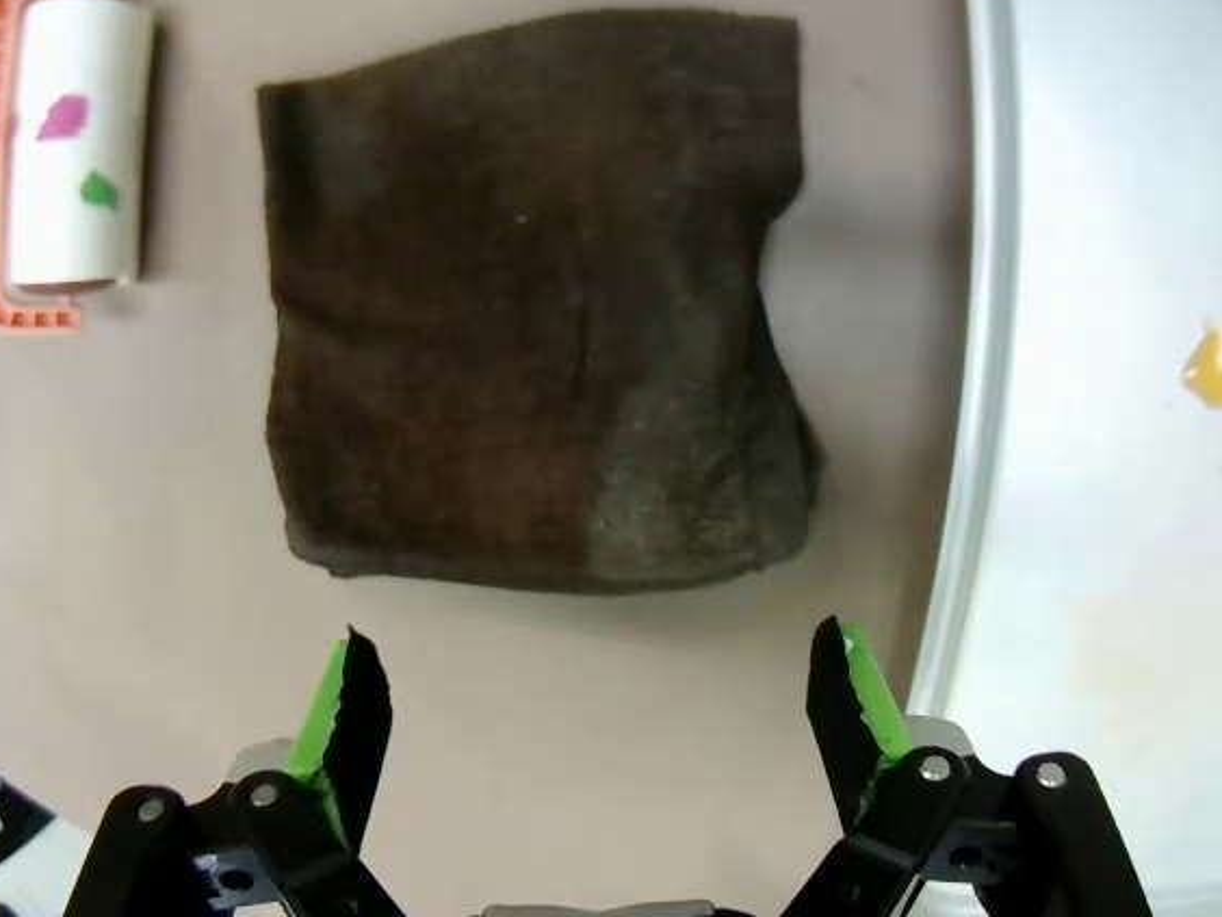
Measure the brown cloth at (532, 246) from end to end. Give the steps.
Real size ≈ 16.4 cm
Edge pixels: (521, 24), (549, 589)
Size in the image = √((549 - 521)² + (589 - 24)²) = 566 px
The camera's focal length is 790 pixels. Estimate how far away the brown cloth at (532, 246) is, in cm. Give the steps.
Depth = focal length × real size / size in the image = 790 × 16.4 / 566 = 22.9 cm
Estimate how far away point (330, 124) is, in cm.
23.3
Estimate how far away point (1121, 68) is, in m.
0.165
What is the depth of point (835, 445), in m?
0.210
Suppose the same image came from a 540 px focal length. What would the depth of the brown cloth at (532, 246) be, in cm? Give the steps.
Depth = focal length × real size / size in the image = 540 × 16.4 / 566 = 15.6 cm
